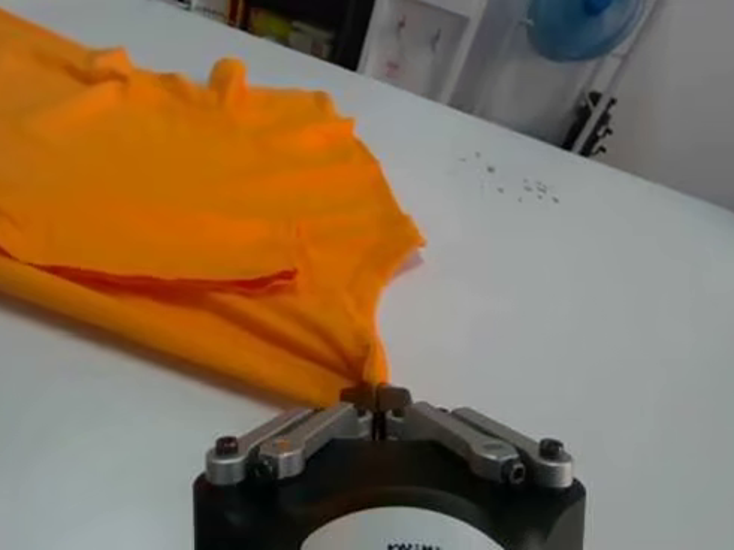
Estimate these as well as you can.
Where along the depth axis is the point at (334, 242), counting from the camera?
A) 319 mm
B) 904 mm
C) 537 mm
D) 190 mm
A) 319 mm
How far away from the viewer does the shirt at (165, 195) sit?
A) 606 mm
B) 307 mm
B) 307 mm
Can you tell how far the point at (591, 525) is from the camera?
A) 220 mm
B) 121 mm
A) 220 mm
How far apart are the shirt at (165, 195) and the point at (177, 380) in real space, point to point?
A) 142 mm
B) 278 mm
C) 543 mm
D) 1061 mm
A) 142 mm
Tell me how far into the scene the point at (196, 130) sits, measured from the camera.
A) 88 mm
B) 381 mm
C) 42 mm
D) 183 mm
B) 381 mm
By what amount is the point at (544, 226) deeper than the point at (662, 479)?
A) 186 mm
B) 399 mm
A) 186 mm
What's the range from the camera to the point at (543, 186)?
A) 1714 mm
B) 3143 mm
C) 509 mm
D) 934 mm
C) 509 mm
